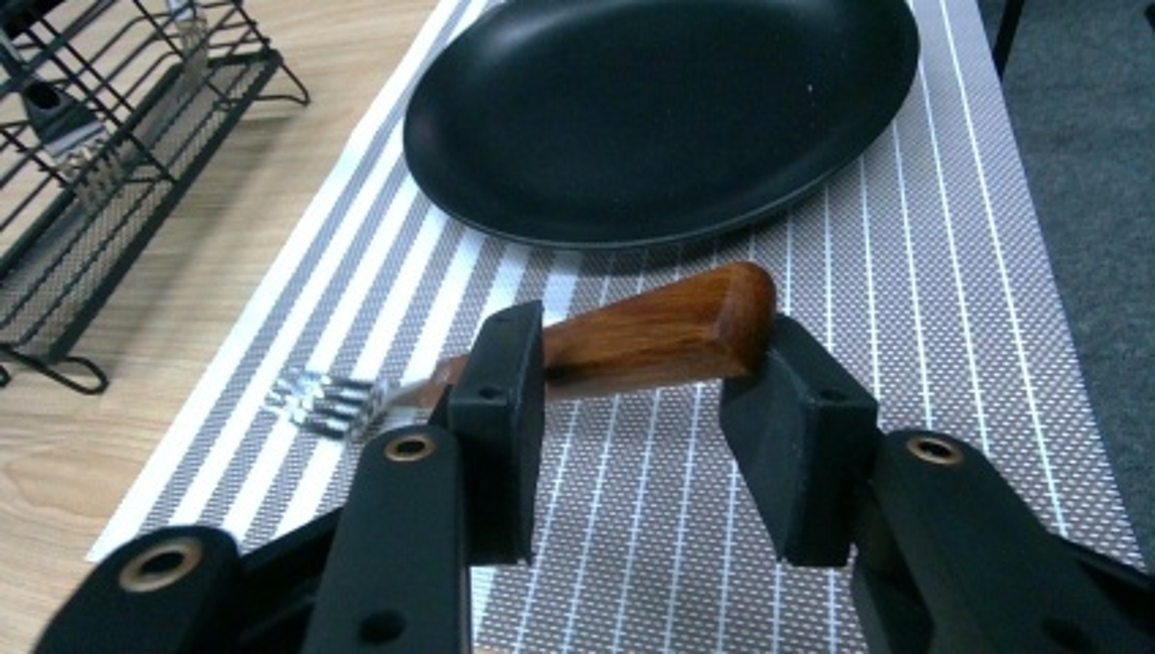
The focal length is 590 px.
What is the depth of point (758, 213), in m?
0.191
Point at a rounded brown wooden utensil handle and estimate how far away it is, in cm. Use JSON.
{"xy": [671, 355], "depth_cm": 9.3}
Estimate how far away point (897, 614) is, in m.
0.066
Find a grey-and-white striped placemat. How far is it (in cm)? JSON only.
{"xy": [903, 260], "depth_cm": 19.5}
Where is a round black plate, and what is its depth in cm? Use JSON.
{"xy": [627, 123], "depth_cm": 26.0}
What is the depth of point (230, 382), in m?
0.237
